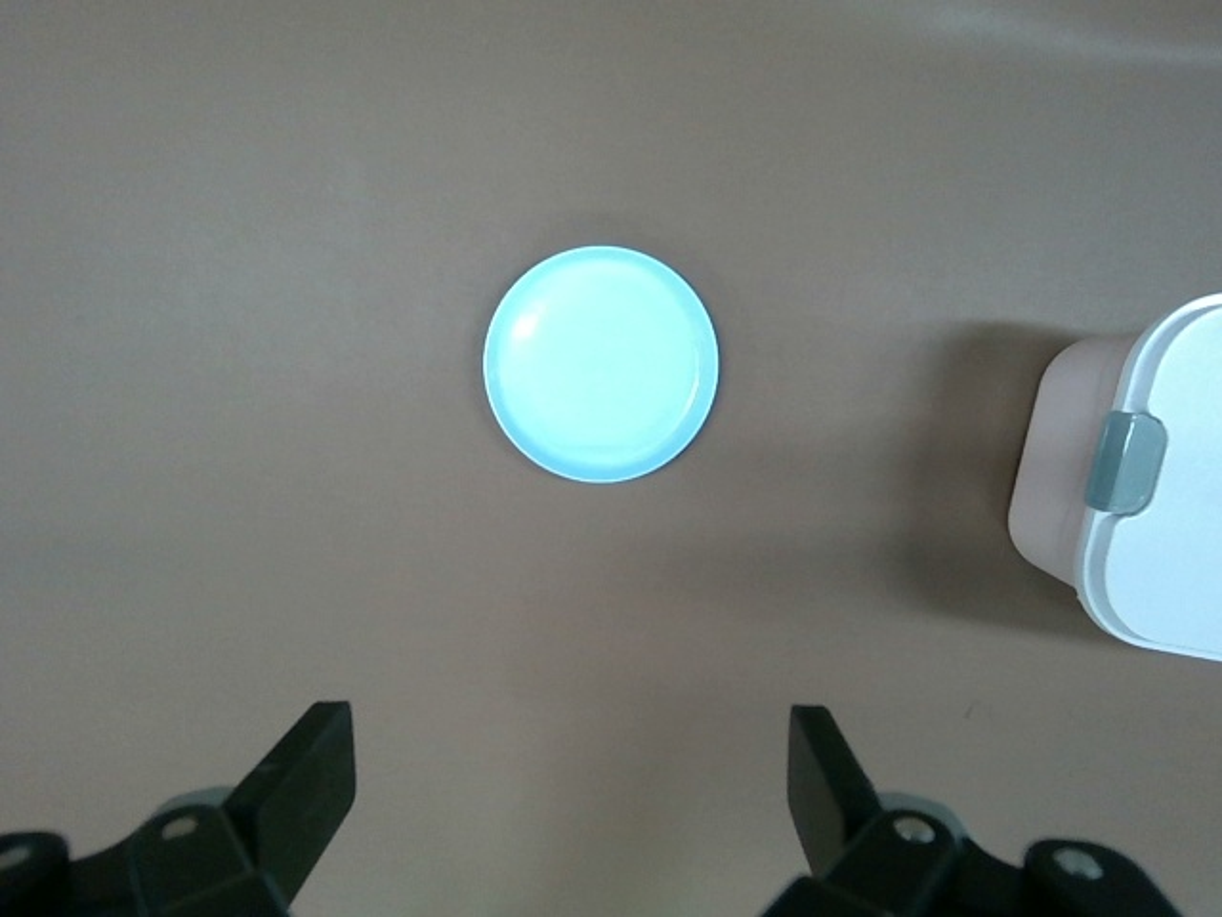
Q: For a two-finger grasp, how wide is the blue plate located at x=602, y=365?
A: 18.7 cm
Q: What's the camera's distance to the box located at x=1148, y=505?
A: 47.5 cm
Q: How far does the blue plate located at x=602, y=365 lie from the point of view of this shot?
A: 59.9 cm
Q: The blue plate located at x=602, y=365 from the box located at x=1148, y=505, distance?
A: 39.2 cm
